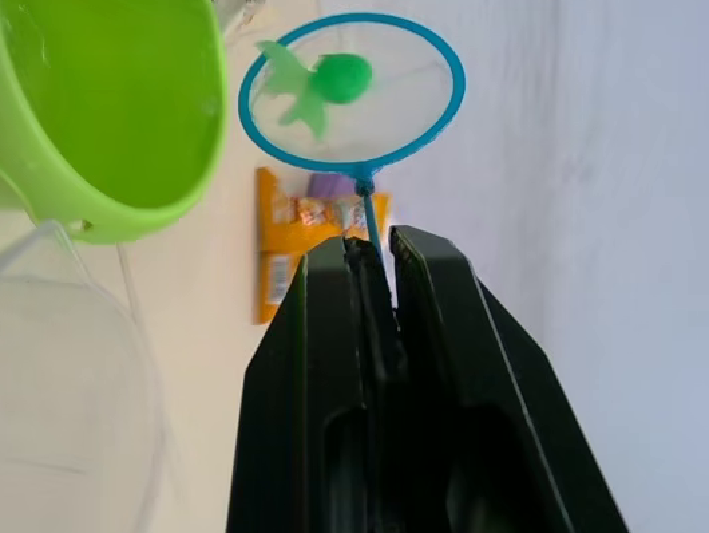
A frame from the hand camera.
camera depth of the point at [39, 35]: 20.1cm.
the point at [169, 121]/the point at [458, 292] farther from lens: The point at [169, 121].
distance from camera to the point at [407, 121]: 17.4cm.
